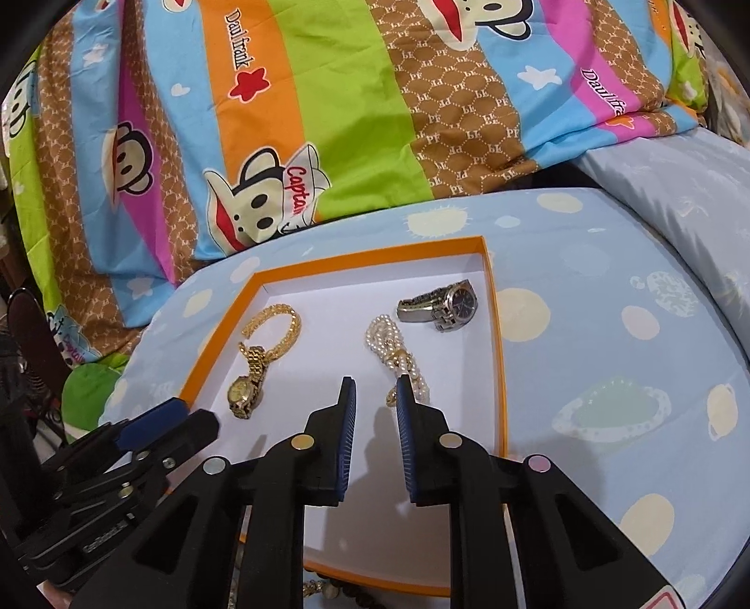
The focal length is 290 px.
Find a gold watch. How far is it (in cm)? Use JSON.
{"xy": [243, 394], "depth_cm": 18.1}
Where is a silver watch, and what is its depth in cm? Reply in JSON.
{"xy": [451, 305], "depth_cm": 17.5}
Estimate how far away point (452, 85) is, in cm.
29.4
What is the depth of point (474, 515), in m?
0.049
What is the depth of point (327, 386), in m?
0.181
